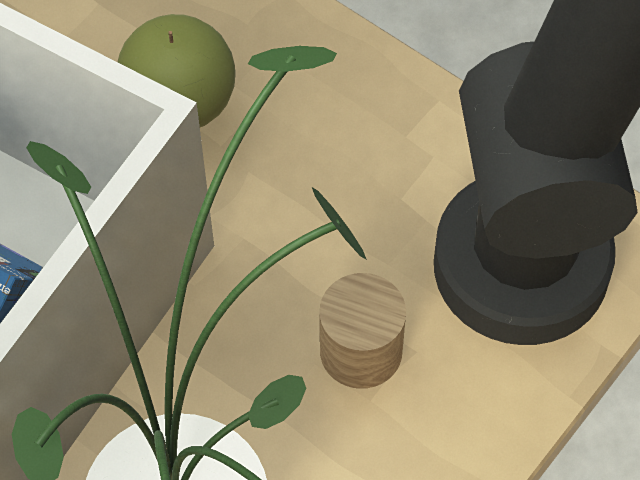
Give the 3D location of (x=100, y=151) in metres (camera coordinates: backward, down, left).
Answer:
(-1.041, -0.055, 0.137)

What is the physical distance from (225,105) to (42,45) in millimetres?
181

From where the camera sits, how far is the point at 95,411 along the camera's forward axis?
103.9 centimetres

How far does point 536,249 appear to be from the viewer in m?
0.965

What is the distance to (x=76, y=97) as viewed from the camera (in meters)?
0.997

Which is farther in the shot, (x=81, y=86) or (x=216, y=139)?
(x=216, y=139)

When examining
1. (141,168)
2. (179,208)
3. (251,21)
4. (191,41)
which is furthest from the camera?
(251,21)

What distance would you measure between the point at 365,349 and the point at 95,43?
0.329m

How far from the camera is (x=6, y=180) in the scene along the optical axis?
1118 mm

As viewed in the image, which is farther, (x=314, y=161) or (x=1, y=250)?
(x=314, y=161)

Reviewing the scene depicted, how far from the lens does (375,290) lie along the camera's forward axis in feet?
3.338

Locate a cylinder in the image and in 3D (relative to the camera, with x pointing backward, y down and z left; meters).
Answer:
(362, 330), at (-1.004, 0.055, -0.026)

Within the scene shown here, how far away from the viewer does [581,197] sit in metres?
0.917

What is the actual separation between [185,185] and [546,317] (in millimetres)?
238

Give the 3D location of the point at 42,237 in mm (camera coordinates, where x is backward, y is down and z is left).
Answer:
(-1097, -2, 183)

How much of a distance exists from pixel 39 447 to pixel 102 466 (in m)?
0.248

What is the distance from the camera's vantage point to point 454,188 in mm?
1118

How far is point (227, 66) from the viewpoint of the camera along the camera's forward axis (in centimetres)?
110.2
